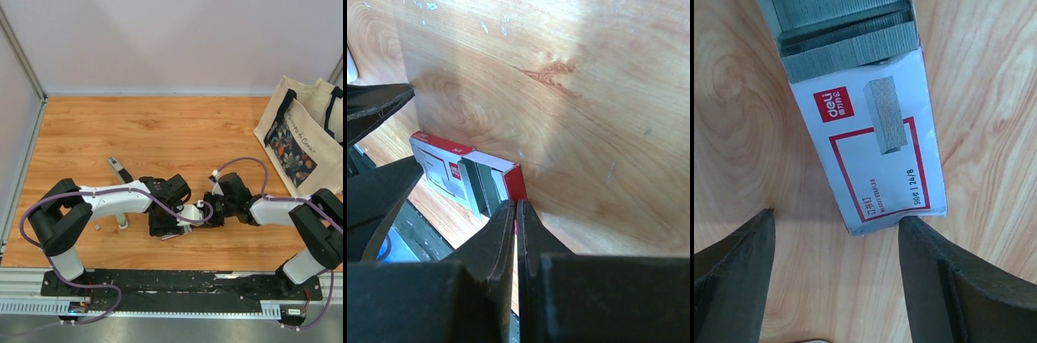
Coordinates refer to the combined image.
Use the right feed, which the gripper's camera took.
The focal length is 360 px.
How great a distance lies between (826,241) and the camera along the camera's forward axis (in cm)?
16.0

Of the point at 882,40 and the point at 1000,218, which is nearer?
the point at 882,40

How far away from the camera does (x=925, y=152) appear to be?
11.7 centimetres

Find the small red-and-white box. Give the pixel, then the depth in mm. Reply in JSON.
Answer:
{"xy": [871, 147], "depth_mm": 114}

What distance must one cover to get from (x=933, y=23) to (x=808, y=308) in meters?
0.15

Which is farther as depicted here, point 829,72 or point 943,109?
point 943,109

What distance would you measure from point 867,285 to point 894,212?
0.210 ft

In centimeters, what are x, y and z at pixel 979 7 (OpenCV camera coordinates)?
(3.2, -4.6, 10.4)

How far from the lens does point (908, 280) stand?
0.414 feet

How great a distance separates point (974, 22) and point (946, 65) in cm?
1.4

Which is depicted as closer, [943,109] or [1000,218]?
[943,109]

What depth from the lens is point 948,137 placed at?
0.13 metres

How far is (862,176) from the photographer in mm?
122

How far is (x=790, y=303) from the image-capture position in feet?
0.61

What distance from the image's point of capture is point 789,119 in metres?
0.12

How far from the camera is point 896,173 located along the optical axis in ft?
0.40

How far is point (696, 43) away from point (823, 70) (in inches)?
1.63

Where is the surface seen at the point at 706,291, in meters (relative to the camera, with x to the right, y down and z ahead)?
(-0.031, 0.024, 0.069)
